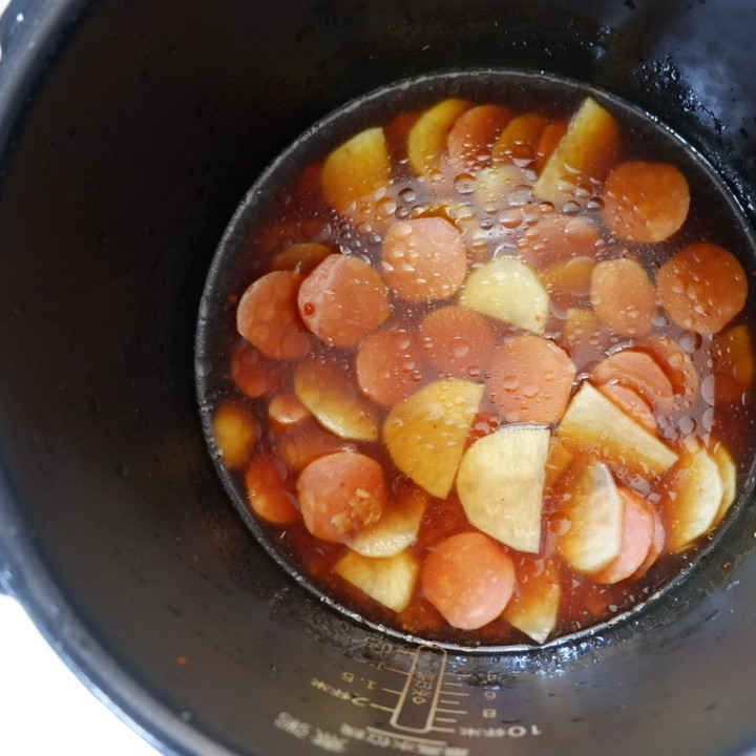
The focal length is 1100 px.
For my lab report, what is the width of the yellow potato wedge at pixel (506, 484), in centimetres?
Approximately 3.2 centimetres.

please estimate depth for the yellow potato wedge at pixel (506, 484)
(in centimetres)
It's 40.4 centimetres away.

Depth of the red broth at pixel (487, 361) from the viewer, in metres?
It's 0.415 metres away.

